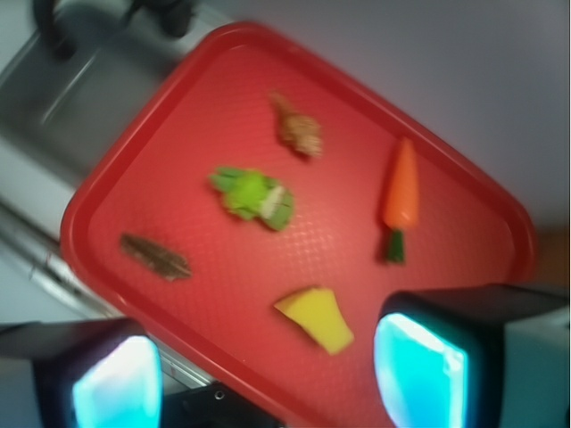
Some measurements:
- Check which of the tray and the wood chip is farther from the camera.
= tray
- How long is the wood chip in actual size, in centimetres? Digits only.
= 6.5
- How wide is the wood chip, for grasping purposes, in centimetres? Digits only.
= 2.3
